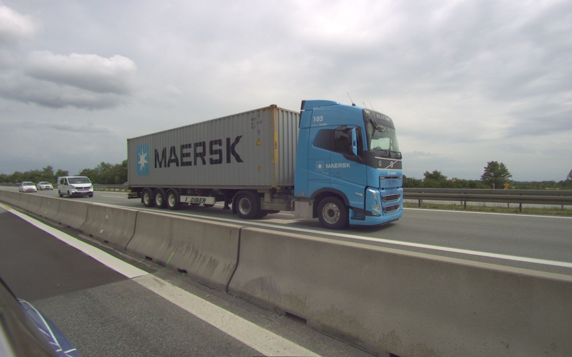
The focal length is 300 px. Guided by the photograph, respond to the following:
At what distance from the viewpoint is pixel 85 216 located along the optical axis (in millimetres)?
8655

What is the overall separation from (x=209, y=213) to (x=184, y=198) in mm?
2203

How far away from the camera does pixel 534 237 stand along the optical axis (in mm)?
7140

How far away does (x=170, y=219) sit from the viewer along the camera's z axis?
11418 mm

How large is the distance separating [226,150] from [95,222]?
5.26m

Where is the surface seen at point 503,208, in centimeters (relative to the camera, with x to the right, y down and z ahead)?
(1054, 143, 1415)

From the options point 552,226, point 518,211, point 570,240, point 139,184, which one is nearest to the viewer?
point 570,240

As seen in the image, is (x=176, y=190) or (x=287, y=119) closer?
(x=287, y=119)

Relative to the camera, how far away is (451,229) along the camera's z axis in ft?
27.8

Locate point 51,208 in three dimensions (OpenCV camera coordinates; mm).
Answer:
(-9109, 1218, 11768)

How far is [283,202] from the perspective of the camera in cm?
989

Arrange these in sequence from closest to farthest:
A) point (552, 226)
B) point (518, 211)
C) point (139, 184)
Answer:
1. point (552, 226)
2. point (518, 211)
3. point (139, 184)

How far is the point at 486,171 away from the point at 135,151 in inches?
3099

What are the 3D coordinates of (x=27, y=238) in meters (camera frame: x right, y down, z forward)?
(-6.59, 1.54, 7.70)

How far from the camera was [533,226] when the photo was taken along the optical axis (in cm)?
872

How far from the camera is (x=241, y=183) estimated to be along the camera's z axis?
11.5 metres

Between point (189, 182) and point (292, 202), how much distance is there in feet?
20.1

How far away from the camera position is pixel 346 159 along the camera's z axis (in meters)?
10.2

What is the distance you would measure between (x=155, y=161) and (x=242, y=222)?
8.08 meters

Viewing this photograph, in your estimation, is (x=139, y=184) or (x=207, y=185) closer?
(x=207, y=185)

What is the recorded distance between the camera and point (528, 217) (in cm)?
1076

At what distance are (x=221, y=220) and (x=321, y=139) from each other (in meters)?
4.63

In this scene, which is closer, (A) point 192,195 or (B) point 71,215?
(B) point 71,215
